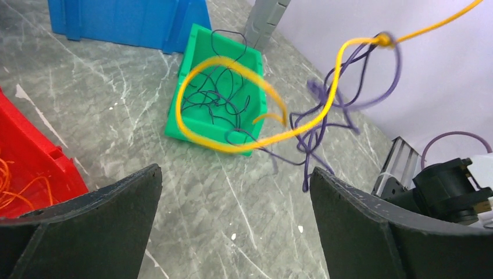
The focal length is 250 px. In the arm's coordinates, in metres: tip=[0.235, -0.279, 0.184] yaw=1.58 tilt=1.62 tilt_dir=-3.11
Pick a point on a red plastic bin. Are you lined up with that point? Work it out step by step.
Red plastic bin: at (36, 158)
Where the gripper would land, going straight down: (168, 254)
Offset right in the image ≈ -0.131 m
Offset up in the image ≈ 0.036 m
Image right, in the arm's axes = (cos(yaw), sin(yaw)) = (cos(1.58), sin(1.58)) = (-0.009, 1.000)
Image up, in the arm's axes = (-sin(yaw), cos(yaw)) = (-1.000, -0.009)
Move = offset right × image right + offset up × image up = -0.131 × (-0.009, 1.000) + 0.036 × (-1.000, -0.009) = (-0.035, -0.131) m
New position = tip + move = (0.235, -0.279) + (-0.035, -0.131) = (0.200, -0.410) m
Distance to move = √((-0.035)² + (-0.131)²) = 0.136 m
Lined up (within 0.02 m)? 0.136 ≥ 0.02, so no
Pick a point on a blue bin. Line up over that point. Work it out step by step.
Blue bin: at (147, 23)
Where the gripper would land, going straight down: (168, 254)
Offset right in the image ≈ -0.113 m
Offset up in the image ≈ 0.301 m
Image right, in the arm's axes = (cos(yaw), sin(yaw)) = (cos(1.58), sin(1.58)) = (-0.009, 1.000)
Image up, in the arm's axes = (-sin(yaw), cos(yaw)) = (-1.000, -0.009)
Move = offset right × image right + offset up × image up = -0.113 × (-0.009, 1.000) + 0.301 × (-1.000, -0.009) = (-0.300, -0.116) m
New position = tip + move = (0.235, -0.279) + (-0.300, -0.116) = (-0.065, -0.395) m
Distance to move = √((-0.300)² + (-0.116)²) = 0.322 m
Lined up already (within 0.02 m)? 0.322 ≥ 0.02, so no
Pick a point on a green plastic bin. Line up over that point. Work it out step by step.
Green plastic bin: at (223, 47)
Where the gripper would land, going straight down: (168, 254)
Offset right in the image ≈ 0.005 m
Offset up in the image ≈ 0.296 m
Image right, in the arm's axes = (cos(yaw), sin(yaw)) = (cos(1.58), sin(1.58)) = (-0.009, 1.000)
Image up, in the arm's axes = (-sin(yaw), cos(yaw)) = (-1.000, -0.009)
Move = offset right × image right + offset up × image up = 0.005 × (-0.009, 1.000) + 0.296 × (-1.000, -0.009) = (-0.296, 0.002) m
New position = tip + move = (0.235, -0.279) + (-0.296, 0.002) = (-0.061, -0.277) m
Distance to move = √((-0.296)² + 0.002²) = 0.296 m
Lined up already (within 0.02 m)? 0.296 ≥ 0.02, so no
